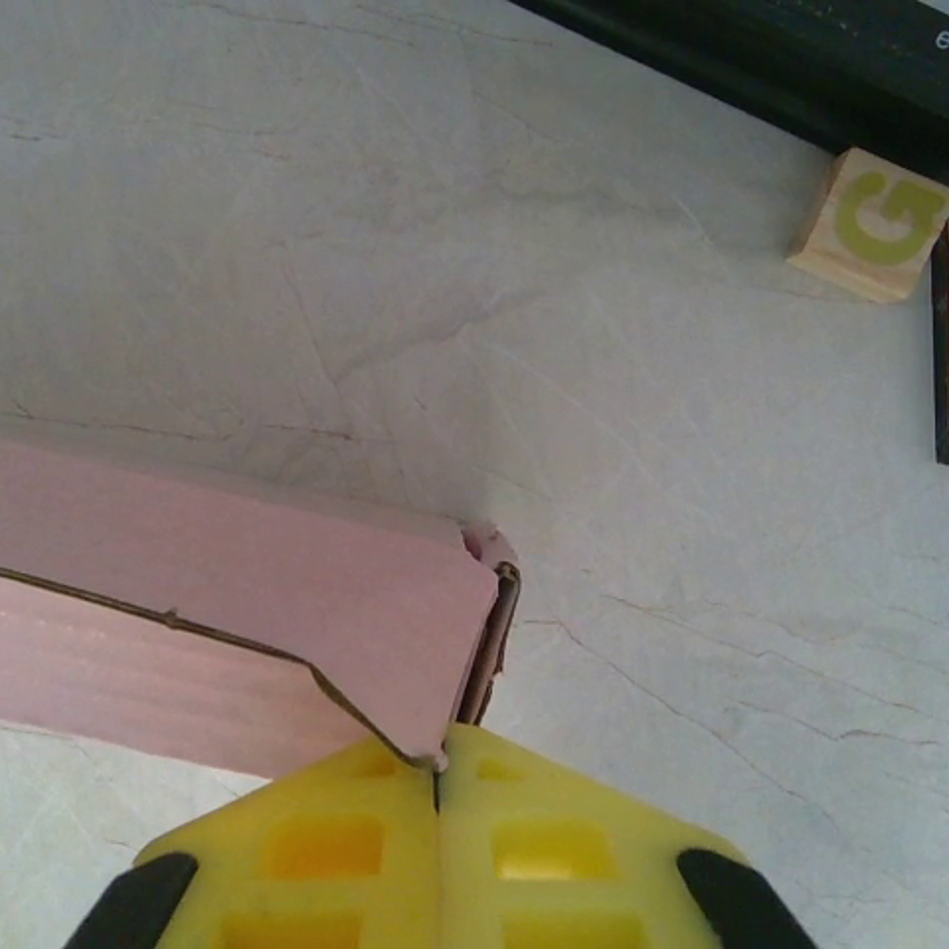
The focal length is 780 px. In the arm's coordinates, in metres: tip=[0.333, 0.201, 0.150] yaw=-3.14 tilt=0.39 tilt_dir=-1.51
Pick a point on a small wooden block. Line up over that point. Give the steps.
Small wooden block: pixel (876, 222)
Going straight down, the gripper lands at: (443, 562)
Gap right in the picture: about 0.112 m
Gap up in the picture: about 0.092 m
Picture right, in the arm's axes = (cos(yaw), sin(yaw)) = (cos(-3.14), sin(-3.14)) = (-1.000, -0.002)
Picture up, in the arm's axes = (-sin(yaw), cos(yaw)) = (0.002, -1.000)
Move = gap right * picture right + gap up * picture up = 0.112 * (-1.000, -0.002) + 0.092 * (0.002, -1.000) = (-0.112, -0.092) m
New position = tip + move = (0.333, 0.201) + (-0.112, -0.092) = (0.221, 0.109) m
Distance to move = sqrt((-0.112)^2 + (-0.092)^2) = 0.145 m
Lined up before moving (within 0.02 m)? 0.145 >= 0.02, so no
